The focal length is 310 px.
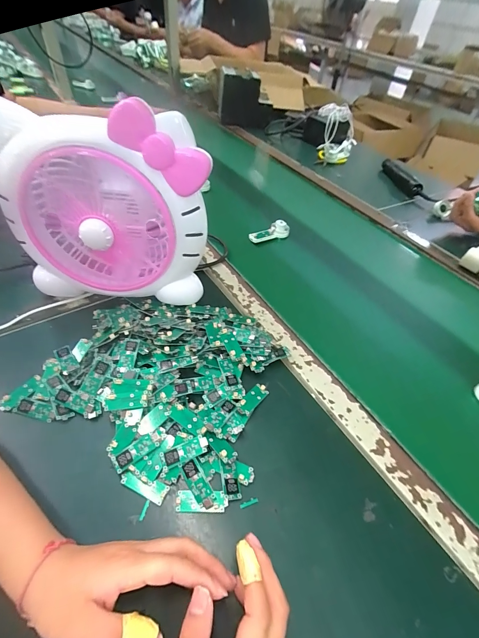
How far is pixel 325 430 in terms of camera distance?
0.374m

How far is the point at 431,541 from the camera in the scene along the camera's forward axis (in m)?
0.301

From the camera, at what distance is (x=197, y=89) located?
154.0cm

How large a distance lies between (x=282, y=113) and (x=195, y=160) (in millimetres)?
1046

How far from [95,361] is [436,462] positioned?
0.551 metres

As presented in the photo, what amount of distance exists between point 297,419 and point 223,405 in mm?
94

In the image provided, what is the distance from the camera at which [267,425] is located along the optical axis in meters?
0.372

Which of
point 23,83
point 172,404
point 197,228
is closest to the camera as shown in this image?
point 172,404

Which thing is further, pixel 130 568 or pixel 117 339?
pixel 117 339

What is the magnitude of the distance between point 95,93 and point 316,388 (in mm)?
1591

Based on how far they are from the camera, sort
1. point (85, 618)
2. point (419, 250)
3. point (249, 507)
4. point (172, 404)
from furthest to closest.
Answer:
point (419, 250) → point (172, 404) → point (249, 507) → point (85, 618)

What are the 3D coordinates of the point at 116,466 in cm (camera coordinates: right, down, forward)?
(-12.8, 15.4, 32.0)

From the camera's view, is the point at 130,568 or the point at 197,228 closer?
the point at 130,568

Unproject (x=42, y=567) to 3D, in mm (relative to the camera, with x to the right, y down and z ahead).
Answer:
(-147, 186, 228)

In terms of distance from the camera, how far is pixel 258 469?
33.6 cm

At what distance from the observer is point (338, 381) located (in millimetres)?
426

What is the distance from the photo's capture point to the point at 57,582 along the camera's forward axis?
21.9 cm

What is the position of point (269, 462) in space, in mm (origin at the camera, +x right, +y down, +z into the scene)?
(33, 161, 342)

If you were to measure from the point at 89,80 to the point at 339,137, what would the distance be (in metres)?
1.042

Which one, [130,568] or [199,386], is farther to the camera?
[199,386]

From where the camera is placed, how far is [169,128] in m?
0.380

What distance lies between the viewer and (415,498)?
327 mm

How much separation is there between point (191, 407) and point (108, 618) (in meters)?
0.193
